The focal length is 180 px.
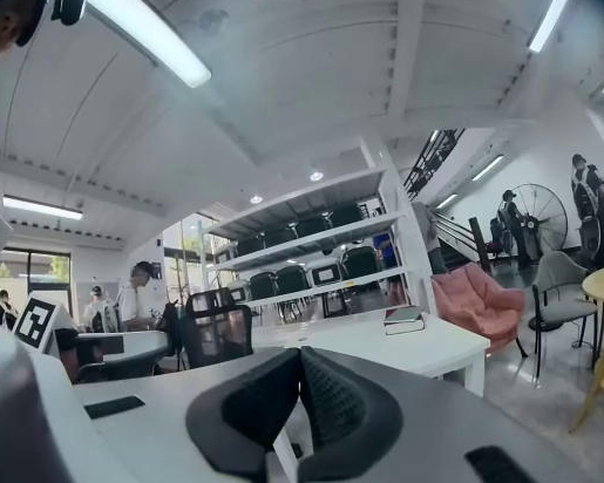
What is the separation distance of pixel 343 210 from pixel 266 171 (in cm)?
150.6

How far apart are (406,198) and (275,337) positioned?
183.4 cm

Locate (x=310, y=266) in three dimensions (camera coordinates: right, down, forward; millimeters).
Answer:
(78, 237, 1653)

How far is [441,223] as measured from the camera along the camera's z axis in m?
5.304

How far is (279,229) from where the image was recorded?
1791 millimetres

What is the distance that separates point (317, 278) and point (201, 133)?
2.144 metres

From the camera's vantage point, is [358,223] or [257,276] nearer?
[358,223]

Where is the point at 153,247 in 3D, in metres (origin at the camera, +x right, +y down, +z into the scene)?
(-4.186, 0.089, 4.109)

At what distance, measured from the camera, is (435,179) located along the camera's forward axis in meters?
4.750

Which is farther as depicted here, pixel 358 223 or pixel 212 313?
pixel 358 223

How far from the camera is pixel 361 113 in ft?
7.032

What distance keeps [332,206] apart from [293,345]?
169.4 cm

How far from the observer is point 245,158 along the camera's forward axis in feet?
7.470

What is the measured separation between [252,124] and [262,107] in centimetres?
26.6

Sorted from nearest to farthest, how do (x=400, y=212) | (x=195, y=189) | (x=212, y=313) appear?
(x=212, y=313) < (x=400, y=212) < (x=195, y=189)

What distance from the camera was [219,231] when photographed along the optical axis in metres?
2.003

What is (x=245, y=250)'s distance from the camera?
186.3 cm

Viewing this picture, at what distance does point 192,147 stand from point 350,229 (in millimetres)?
2170

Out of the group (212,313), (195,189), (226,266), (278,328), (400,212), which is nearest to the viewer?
(212,313)

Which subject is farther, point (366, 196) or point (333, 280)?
point (366, 196)

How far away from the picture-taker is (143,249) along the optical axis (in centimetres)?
382.4

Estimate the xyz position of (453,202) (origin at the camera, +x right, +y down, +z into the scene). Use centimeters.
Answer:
(514.5, -145.2, 505.4)

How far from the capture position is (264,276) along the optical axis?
5.902ft
